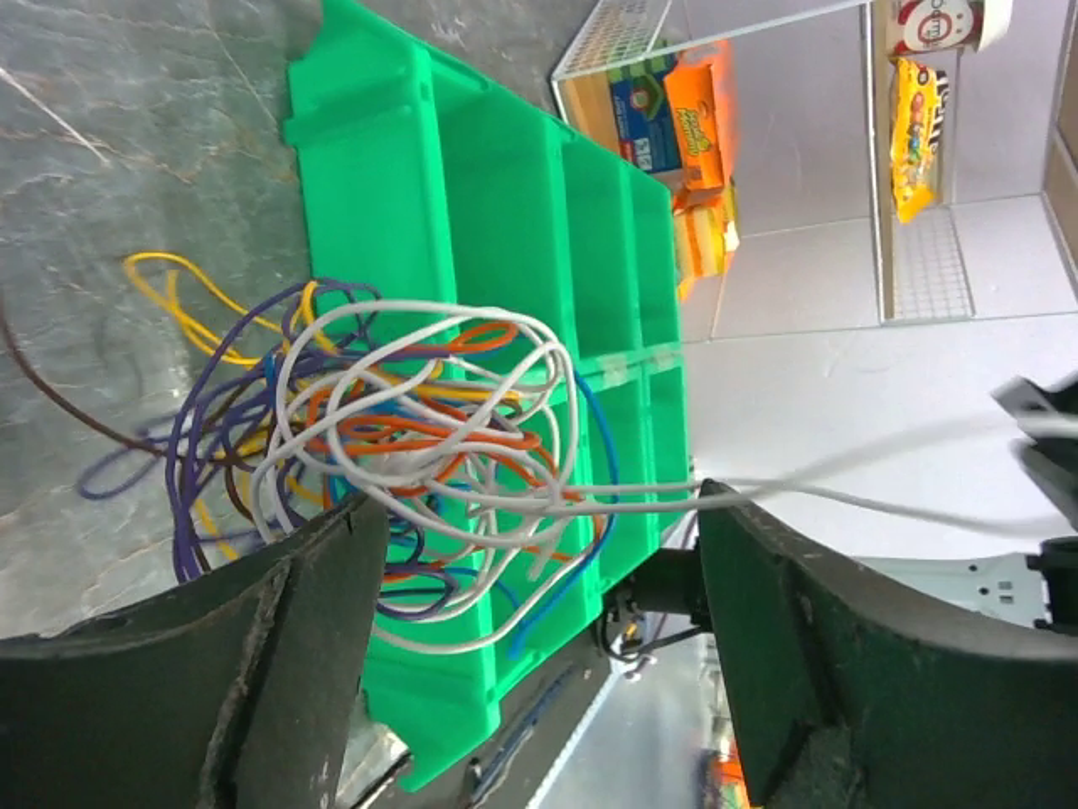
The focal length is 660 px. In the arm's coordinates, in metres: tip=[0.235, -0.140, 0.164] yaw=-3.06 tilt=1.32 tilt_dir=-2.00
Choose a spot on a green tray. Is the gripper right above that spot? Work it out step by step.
Green tray: at (477, 214)
Where the gripper would land: (123, 496)
Error right in the image ≈ 0.163 m
Error up in the image ≈ 0.155 m
Image right, in the arm's axes = (cos(yaw), sin(yaw)) = (cos(-3.06), sin(-3.06)) = (-0.997, -0.082)
Image up, in the arm's axes = (-sin(yaw), cos(yaw)) = (0.082, -0.997)
Move = error right × image right + error up × image up = 0.163 × (-0.997, -0.082) + 0.155 × (0.082, -0.997) = (-0.150, -0.168) m
New position = tip + move = (0.235, -0.140) + (-0.150, -0.168) = (0.085, -0.308) m
Length of the move = √((-0.150)² + (-0.168)²) = 0.225 m
Lined up (within 0.02 m)? 0.225 ≥ 0.02, so no
